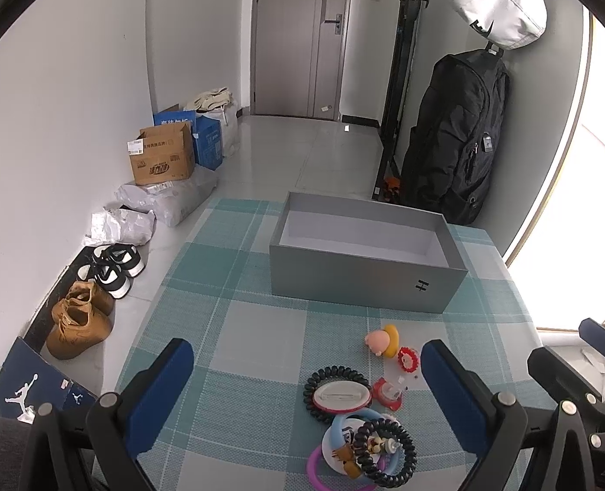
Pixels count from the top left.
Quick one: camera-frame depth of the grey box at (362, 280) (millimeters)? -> Around 225 mm.
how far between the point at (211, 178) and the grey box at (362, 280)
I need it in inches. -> Approximately 43.0 in.
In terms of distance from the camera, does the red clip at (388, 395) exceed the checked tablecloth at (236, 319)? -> No.
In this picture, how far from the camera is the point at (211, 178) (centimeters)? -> Its depth is about 115.2 cm.
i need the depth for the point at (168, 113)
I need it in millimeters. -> 1054 mm from the camera.
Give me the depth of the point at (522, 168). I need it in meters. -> Roughly 0.358 m from the viewpoint.
